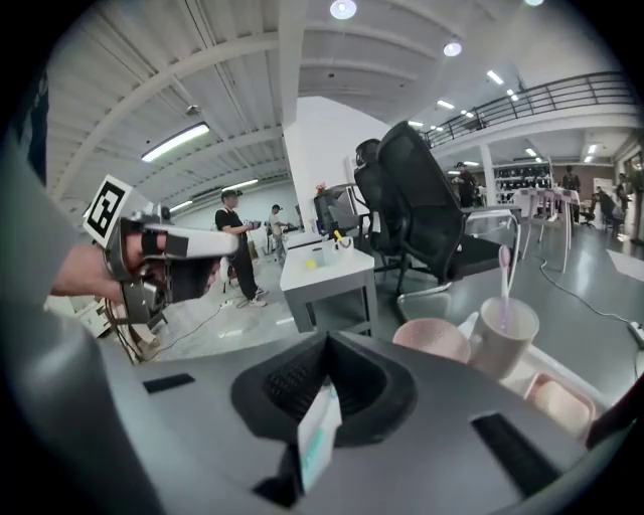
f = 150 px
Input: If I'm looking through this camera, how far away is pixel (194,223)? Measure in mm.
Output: 4006 millimetres
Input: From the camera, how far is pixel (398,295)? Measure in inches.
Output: 41.8 inches
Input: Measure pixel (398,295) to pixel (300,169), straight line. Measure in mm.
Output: 2291 millimetres
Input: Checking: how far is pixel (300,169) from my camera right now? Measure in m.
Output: 2.241 metres
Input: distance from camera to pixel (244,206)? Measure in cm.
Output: 441.5 centimetres
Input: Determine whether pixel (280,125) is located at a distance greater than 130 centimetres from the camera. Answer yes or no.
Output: Yes
